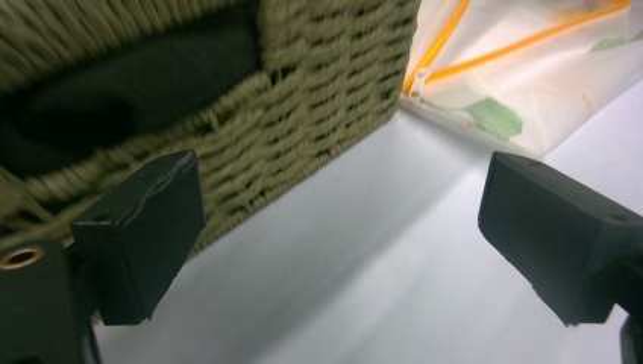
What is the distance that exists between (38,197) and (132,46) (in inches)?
1.95

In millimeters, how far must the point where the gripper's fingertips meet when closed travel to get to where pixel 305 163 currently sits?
68

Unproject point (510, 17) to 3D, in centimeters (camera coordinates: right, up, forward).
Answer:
(17.0, 14.9, 29.5)

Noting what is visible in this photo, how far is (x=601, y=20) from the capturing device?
11.45 inches

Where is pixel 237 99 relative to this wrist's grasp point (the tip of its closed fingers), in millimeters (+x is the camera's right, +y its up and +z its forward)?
(-35, 25, 11)

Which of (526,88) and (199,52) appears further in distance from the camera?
(526,88)

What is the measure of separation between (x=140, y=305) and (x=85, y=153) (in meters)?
0.052

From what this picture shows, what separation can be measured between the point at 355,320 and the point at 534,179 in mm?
92

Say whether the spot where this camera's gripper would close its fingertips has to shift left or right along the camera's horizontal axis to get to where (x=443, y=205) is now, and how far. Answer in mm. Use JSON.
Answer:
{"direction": "right", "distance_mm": 59}

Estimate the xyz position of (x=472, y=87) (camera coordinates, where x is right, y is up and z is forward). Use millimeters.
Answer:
(106, 67, 231)

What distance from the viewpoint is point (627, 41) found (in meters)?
0.270

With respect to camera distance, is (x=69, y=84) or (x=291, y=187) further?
(x=291, y=187)

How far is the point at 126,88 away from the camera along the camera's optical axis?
90mm

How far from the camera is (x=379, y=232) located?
163 millimetres

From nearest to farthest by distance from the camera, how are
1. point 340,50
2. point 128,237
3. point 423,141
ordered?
point 128,237
point 340,50
point 423,141

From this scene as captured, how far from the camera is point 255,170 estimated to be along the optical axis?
0.487 ft

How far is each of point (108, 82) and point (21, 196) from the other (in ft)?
0.126

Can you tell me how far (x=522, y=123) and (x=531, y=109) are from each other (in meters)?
0.017

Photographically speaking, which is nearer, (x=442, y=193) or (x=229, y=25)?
(x=229, y=25)

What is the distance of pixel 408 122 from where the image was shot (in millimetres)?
212

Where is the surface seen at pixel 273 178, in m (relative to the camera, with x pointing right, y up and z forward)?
(-0.024, 0.002, 0.162)

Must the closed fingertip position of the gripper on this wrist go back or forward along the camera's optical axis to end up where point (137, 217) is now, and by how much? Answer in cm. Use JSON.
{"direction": "back", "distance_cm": 4.0}

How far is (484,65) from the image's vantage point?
247mm

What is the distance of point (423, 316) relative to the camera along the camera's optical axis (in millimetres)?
138

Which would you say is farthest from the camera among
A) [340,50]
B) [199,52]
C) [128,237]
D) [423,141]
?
[423,141]

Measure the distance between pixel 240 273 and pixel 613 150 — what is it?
226 mm

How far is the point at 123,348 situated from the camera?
0.131 metres
